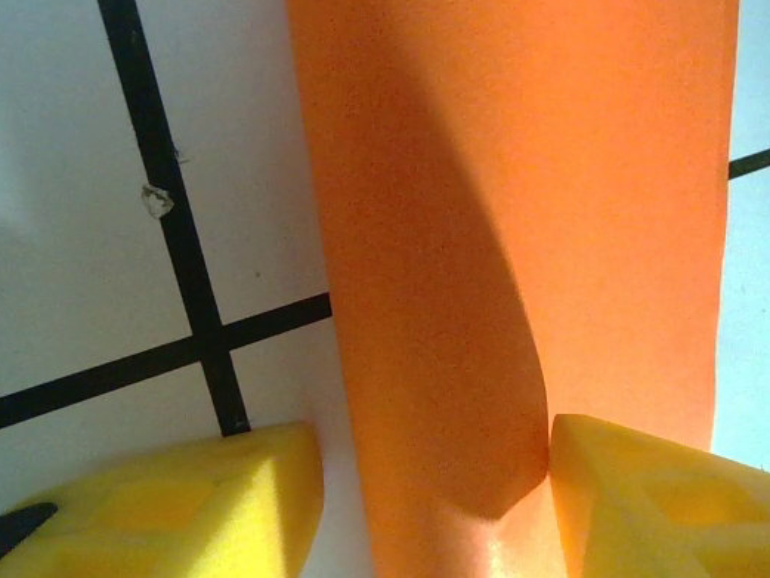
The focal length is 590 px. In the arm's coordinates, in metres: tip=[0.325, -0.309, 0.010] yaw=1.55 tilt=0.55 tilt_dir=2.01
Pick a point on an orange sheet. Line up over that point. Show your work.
Orange sheet: pixel (537, 92)
Going straight down, the gripper lands at: (421, 438)
Offset right in the image: about 0.021 m
Offset up in the image: about 0.054 m
Image right, in the arm's axes = (cos(yaw), sin(yaw)) = (cos(1.55), sin(1.55)) = (0.021, 1.000)
Image up, in the arm's axes = (-sin(yaw), cos(yaw)) = (-1.000, 0.021)
Move = offset right * image right + offset up * image up = 0.021 * (0.021, 1.000) + 0.054 * (-1.000, 0.021) = (-0.054, 0.022) m
New position = tip + move = (0.325, -0.309) + (-0.054, 0.022) = (0.271, -0.287) m
Length of the move = sqrt((-0.054)^2 + 0.022^2) = 0.058 m
Lined up before moving (within 0.02 m)? 0.058 >= 0.02, so no
